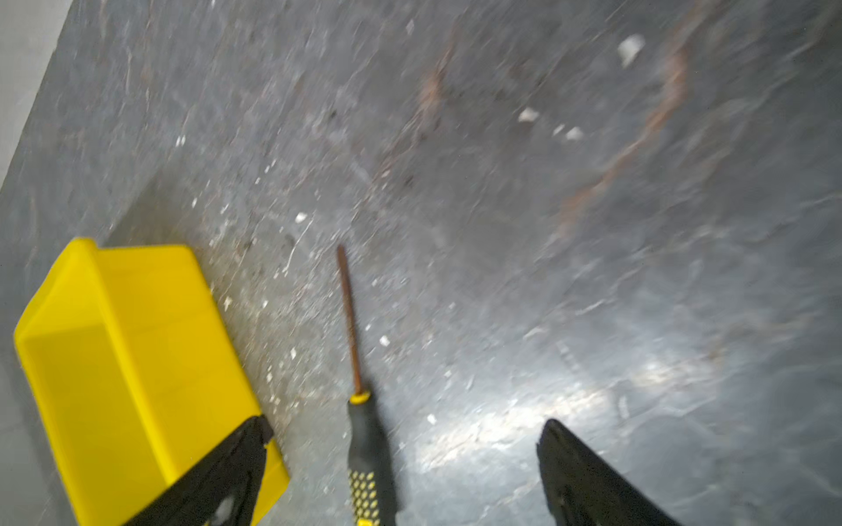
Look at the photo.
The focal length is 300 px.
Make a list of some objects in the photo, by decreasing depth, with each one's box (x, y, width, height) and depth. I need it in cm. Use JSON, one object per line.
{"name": "yellow plastic bin", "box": [14, 239, 275, 287], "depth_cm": 19.7}
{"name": "black and yellow screwdriver", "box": [337, 245, 60, 281], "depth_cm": 19.2}

